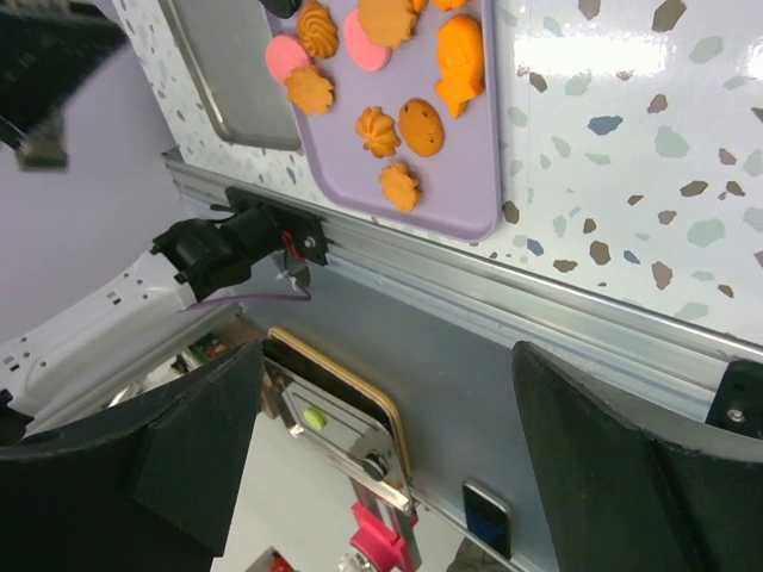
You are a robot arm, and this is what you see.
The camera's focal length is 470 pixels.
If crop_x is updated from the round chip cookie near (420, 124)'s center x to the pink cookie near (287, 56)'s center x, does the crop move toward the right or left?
left

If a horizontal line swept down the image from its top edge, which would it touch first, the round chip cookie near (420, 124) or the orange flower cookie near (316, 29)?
the orange flower cookie

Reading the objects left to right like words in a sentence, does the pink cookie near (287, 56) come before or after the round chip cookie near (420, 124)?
before

